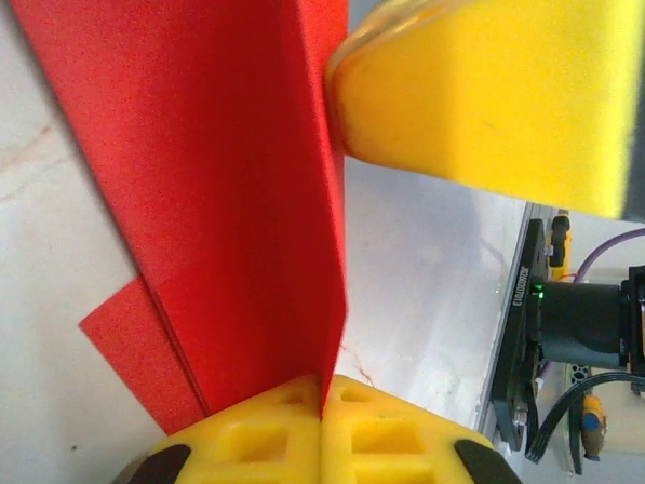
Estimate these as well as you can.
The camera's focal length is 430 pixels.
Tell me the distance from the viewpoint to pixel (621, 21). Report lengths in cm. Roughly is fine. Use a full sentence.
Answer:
The camera sees pixel (621, 21) at a depth of 5 centimeters.
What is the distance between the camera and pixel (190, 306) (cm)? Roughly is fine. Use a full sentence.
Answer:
By my estimate, pixel (190, 306) is 7 centimeters from the camera.
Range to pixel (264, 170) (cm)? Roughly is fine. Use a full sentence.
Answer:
Pixel (264, 170) sits 7 centimeters from the camera.
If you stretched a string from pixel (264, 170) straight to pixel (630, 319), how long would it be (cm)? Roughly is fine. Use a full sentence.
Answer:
Measured in 3D, the distance from pixel (264, 170) to pixel (630, 319) is 31 centimeters.
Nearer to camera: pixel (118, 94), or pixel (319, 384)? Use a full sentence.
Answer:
Comparing how far pixel (118, 94) and pixel (319, 384) are from the camera, the nearer is pixel (118, 94).
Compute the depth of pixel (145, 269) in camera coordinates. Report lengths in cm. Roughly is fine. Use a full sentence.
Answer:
In this image, the depth of pixel (145, 269) is roughly 7 centimeters.
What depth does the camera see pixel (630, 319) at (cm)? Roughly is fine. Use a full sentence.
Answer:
Measured from the camera, pixel (630, 319) is 29 centimeters away.
